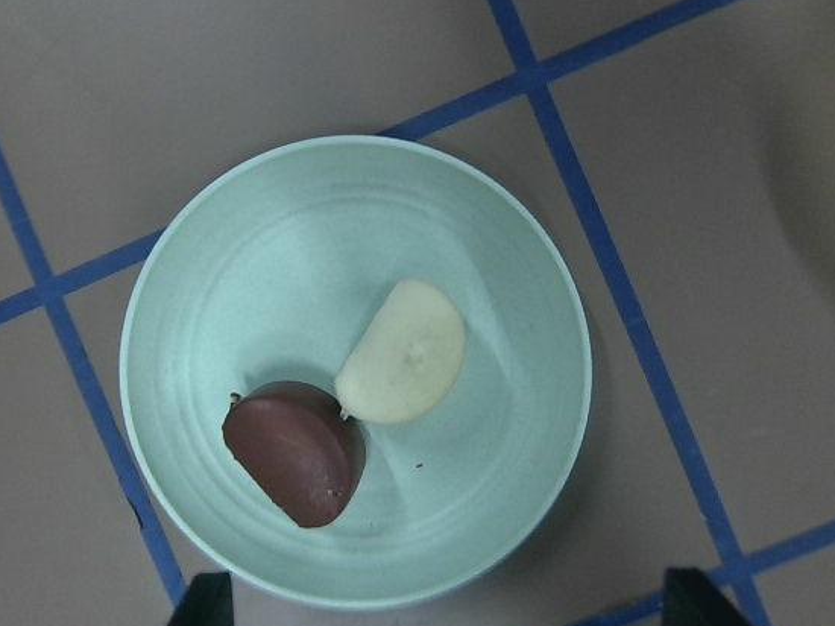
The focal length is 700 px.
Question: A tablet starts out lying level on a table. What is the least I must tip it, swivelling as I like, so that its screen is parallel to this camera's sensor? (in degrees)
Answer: Approximately 1 degree.

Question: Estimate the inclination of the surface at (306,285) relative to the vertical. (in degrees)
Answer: Approximately 88 degrees.

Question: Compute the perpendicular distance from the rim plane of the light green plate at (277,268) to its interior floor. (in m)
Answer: Approximately 0.023 m.

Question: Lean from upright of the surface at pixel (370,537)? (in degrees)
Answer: Approximately 71 degrees.

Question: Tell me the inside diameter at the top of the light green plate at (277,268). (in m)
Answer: Approximately 0.192 m.

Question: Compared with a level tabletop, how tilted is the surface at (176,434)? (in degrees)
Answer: Approximately 39 degrees.

